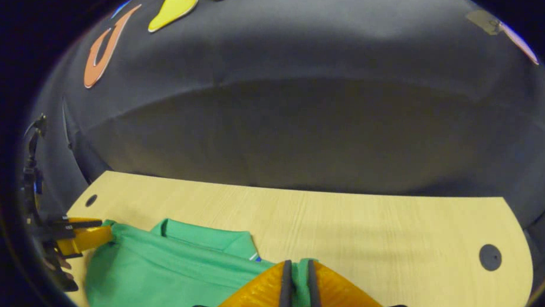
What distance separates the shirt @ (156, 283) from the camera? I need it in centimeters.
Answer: 13.2 centimeters.
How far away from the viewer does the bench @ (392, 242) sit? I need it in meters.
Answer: 0.165 meters.
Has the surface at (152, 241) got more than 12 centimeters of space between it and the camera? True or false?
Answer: True.
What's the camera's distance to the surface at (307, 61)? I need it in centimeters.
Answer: 18.0 centimeters.
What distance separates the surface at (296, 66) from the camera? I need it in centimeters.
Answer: 18.6 centimeters.
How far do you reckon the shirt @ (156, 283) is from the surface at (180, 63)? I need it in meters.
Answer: 0.313 meters.
